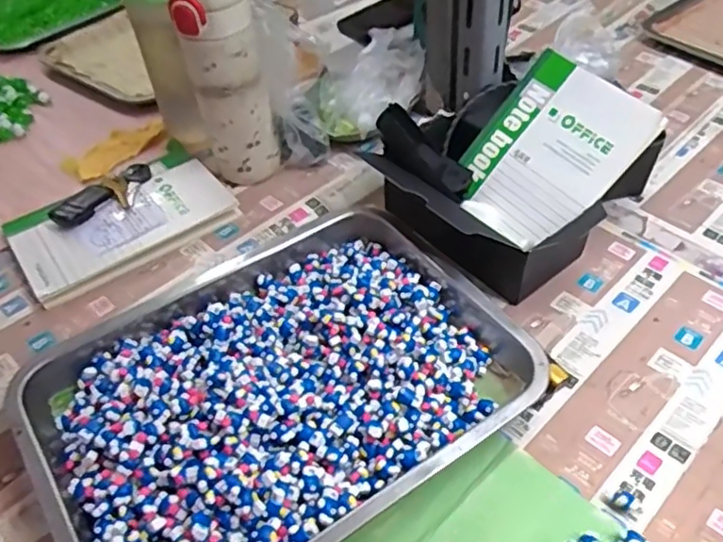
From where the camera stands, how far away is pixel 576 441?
0.463 meters

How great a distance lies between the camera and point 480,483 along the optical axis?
0.441 meters

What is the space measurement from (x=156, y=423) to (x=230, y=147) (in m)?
0.317

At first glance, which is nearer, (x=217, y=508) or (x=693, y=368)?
(x=217, y=508)

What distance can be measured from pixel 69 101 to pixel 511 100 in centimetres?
61.1

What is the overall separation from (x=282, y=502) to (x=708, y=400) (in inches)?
13.29

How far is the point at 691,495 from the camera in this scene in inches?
16.87

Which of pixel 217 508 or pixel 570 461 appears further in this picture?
pixel 570 461

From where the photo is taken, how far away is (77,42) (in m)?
0.989

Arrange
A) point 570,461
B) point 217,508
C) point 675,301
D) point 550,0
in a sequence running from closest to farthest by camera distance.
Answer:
point 217,508
point 570,461
point 675,301
point 550,0

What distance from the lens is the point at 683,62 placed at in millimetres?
836

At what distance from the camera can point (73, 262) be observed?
0.602m

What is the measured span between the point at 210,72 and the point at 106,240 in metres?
0.188

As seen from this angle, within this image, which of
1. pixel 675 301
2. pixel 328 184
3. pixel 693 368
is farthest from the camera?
pixel 328 184

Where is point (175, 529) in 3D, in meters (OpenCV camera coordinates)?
(-0.117, 0.164, 0.393)

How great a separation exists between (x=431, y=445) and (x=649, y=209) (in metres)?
0.367

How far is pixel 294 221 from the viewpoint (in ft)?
2.078

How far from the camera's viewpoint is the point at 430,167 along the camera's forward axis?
0.589 meters

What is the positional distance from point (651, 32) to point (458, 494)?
75.1cm

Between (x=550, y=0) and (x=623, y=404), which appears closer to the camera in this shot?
(x=623, y=404)

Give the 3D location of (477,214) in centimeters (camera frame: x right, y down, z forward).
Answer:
(10.9, -5.2, 58.9)

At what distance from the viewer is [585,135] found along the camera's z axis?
1.854 feet

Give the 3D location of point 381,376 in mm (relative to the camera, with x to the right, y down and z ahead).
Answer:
(15, 80, 470)
